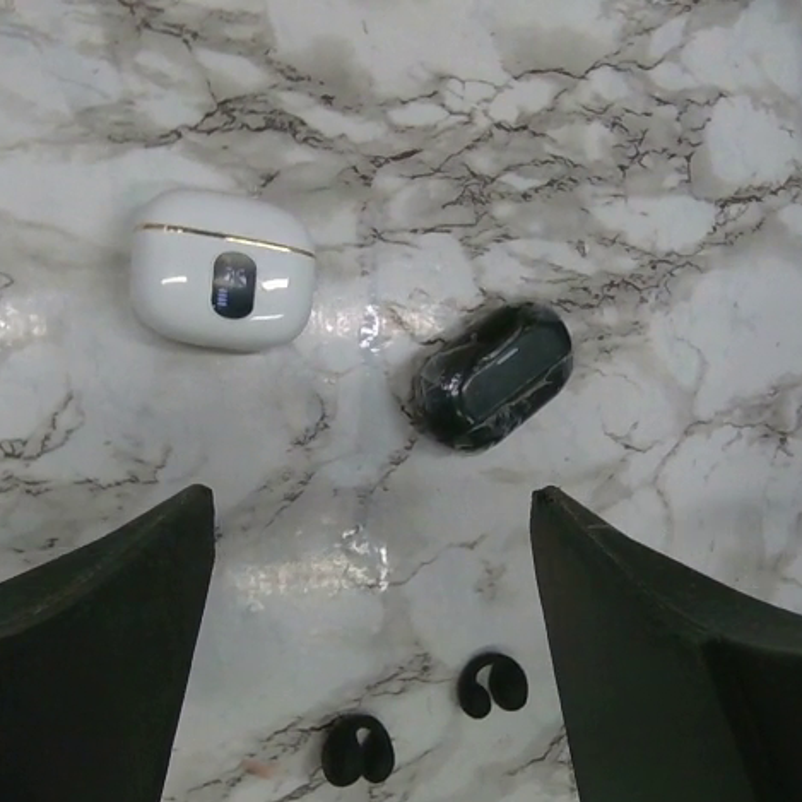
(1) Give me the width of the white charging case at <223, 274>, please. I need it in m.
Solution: 0.052 m
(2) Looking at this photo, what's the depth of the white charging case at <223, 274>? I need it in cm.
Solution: 18.9 cm
